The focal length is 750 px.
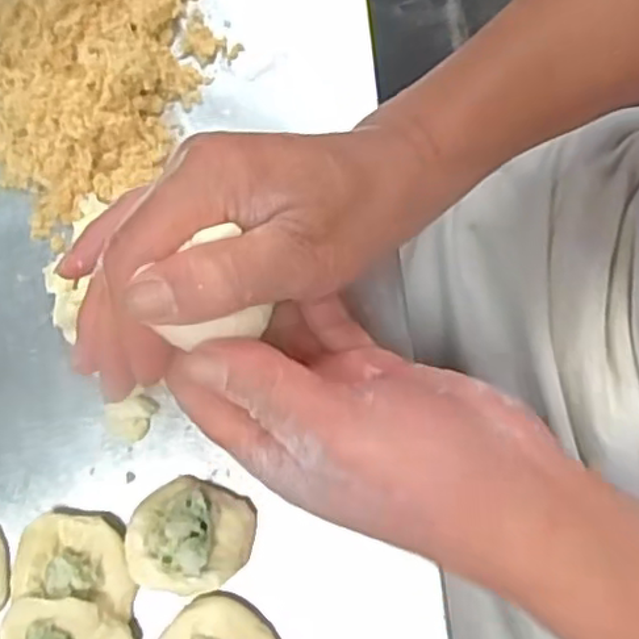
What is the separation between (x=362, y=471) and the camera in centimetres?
23.3

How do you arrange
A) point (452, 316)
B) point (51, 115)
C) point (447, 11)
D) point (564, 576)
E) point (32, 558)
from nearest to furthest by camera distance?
1. point (564, 576)
2. point (32, 558)
3. point (51, 115)
4. point (452, 316)
5. point (447, 11)

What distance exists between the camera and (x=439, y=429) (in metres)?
0.237

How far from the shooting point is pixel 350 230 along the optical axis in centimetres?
26.6

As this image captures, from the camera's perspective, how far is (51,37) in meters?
0.394

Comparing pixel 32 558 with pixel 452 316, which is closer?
pixel 32 558

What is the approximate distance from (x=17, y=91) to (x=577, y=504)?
13.36 inches

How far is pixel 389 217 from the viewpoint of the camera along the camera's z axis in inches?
10.97

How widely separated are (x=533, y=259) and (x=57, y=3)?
31.2cm

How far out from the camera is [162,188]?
253 mm

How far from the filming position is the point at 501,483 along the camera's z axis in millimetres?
231

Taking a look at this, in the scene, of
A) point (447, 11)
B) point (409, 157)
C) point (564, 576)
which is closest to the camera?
point (564, 576)

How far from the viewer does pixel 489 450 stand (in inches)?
9.41

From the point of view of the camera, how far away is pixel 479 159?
300 millimetres

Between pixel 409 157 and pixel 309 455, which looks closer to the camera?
pixel 309 455

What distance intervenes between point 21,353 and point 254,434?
0.182 metres

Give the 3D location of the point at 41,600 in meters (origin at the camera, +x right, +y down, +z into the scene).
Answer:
(-0.124, 0.125, 0.330)

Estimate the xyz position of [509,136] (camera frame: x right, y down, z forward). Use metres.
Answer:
(0.074, -0.073, 0.303)

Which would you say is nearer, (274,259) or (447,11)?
(274,259)

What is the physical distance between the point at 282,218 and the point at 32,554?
20.6 centimetres

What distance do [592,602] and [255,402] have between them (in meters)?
0.118

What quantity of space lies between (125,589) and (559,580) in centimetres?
20.5

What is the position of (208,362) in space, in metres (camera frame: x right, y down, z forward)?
(-0.040, 0.015, 0.263)
